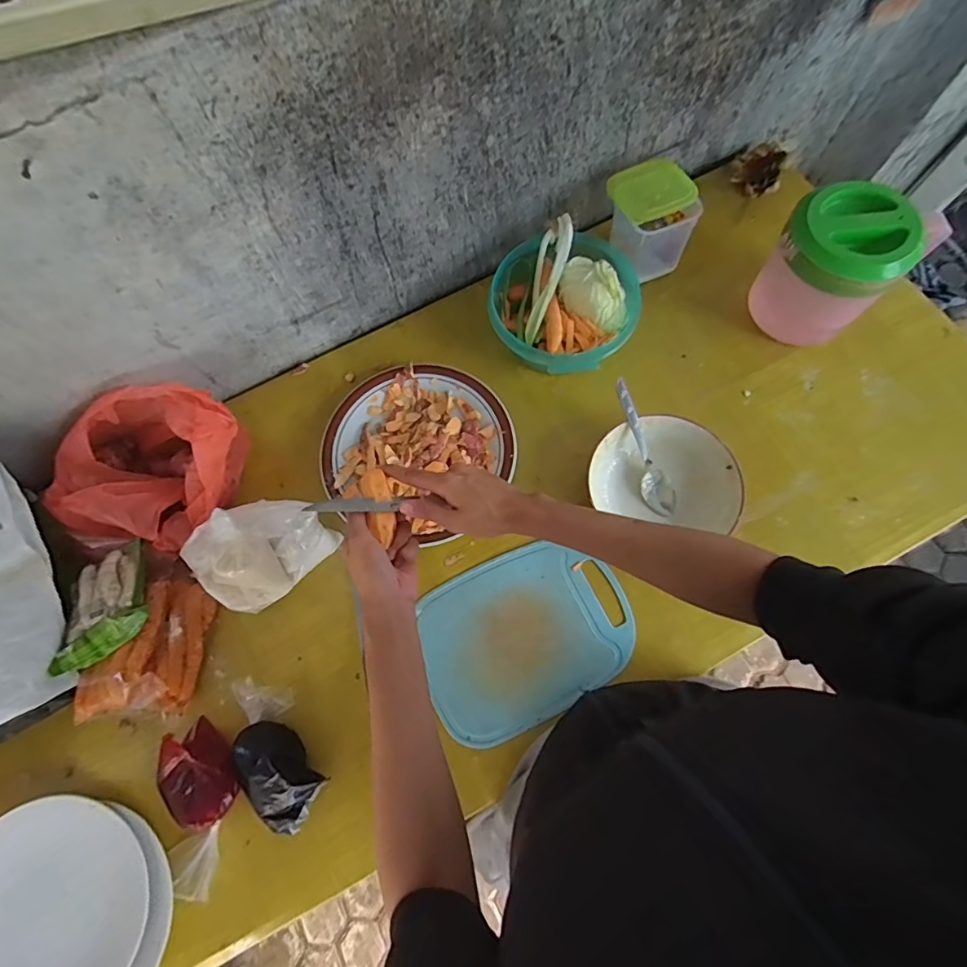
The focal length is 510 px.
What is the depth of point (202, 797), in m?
0.51
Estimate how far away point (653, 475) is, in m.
0.62
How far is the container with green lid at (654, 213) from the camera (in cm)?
71.3
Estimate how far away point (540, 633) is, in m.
0.58
